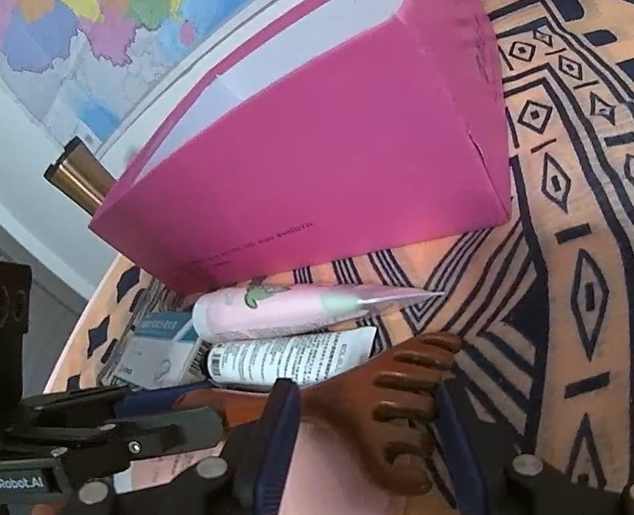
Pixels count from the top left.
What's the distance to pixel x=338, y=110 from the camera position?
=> Approximately 14.8 cm
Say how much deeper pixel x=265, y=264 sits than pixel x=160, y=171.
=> Approximately 5.1 cm
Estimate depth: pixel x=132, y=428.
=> Approximately 14.5 cm
